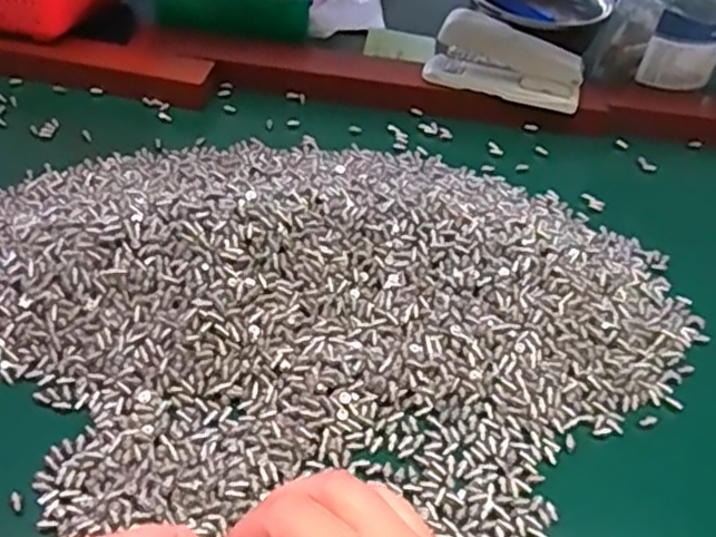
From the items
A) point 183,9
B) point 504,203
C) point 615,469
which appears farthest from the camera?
point 183,9

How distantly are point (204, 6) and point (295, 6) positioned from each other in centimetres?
8.3

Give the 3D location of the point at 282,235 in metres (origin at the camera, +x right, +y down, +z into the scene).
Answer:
(-0.047, -0.020, 0.461)

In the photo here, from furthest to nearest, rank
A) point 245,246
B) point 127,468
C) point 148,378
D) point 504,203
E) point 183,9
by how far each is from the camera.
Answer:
point 183,9 > point 504,203 > point 245,246 > point 148,378 > point 127,468

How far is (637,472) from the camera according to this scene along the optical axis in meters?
0.599

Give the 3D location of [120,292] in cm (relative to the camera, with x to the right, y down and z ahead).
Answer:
(-13.6, 1.4, 42.6)

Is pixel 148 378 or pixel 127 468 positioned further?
pixel 148 378

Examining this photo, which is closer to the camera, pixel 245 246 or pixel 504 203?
pixel 245 246

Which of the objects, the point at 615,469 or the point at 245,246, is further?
the point at 615,469

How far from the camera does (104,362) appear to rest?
1.344 ft

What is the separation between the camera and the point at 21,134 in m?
0.577

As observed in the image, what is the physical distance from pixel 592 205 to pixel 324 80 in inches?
9.74

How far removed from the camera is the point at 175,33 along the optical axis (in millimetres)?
680

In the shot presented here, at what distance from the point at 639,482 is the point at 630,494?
0.013 m

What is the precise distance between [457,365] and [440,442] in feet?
0.170

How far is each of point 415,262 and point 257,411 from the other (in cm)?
14.4

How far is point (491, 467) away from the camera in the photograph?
0.394 metres

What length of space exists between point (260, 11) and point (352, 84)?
0.112 metres

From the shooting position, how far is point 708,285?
1.921 feet

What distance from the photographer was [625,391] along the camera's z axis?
44.2 centimetres

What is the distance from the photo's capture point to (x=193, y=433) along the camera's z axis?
38.7cm

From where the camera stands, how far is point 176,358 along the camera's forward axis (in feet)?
1.357

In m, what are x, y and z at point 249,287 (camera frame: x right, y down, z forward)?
(-0.063, 0.011, 0.438)
